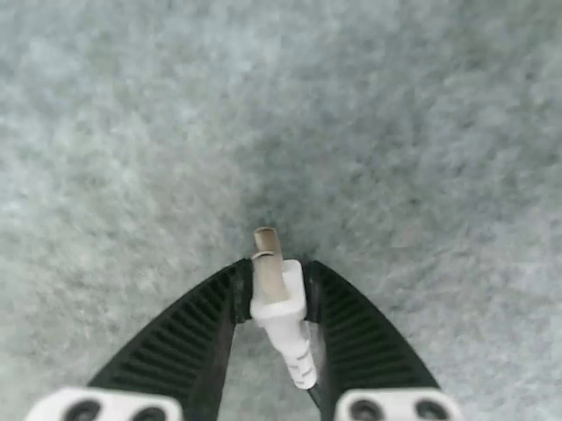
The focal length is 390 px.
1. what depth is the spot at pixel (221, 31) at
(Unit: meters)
0.095
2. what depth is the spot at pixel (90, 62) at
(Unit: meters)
0.101
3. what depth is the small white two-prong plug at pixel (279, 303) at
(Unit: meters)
0.113
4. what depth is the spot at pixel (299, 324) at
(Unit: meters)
0.115
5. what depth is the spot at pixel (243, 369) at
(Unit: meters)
0.151
